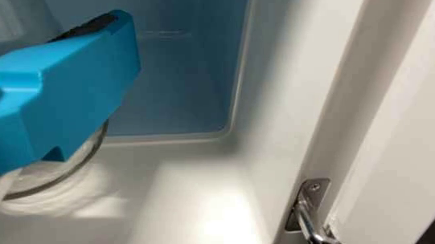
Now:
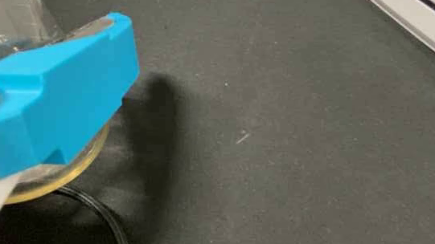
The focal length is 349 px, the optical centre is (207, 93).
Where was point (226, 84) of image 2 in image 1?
out of view
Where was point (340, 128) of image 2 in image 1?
out of view
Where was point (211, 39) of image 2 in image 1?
out of view
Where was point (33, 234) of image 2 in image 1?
out of view
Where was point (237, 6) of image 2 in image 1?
out of view
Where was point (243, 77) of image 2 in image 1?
out of view
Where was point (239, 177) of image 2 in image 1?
out of view
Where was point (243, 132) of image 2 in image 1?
out of view
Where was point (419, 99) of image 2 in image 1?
out of view
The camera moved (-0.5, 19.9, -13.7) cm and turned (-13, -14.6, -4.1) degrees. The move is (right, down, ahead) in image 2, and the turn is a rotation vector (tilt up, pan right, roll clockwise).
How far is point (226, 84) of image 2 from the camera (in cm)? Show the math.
Match in image 1: out of view, so can't triangulate
Estimated depth ≈ 22.0 cm
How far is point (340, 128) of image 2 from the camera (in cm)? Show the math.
Match in image 1: out of view, so can't triangulate
Estimated depth ≈ 19.5 cm
